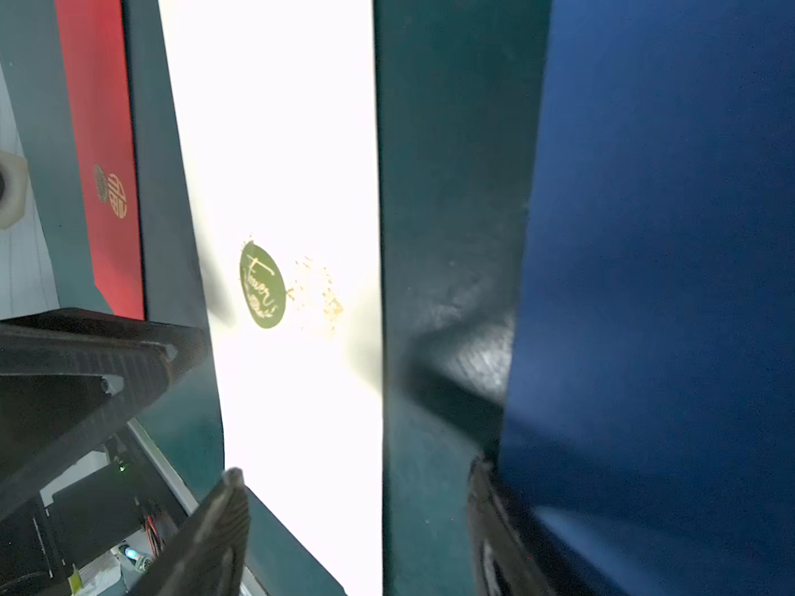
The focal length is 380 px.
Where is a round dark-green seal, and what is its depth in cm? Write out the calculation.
Position in the image: (259, 272)
Endpoints: (248, 243), (276, 324)
Apparent size = √((276 - 248)² + (324 - 243)²) = 86 px
True size ≈ 3.0 cm
Depth = focal length × true size / apparent size = 380 × 3.0 / 86 = 13.3 cm
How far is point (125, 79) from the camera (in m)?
0.190
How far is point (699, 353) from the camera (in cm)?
5.9
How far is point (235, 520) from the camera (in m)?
0.094
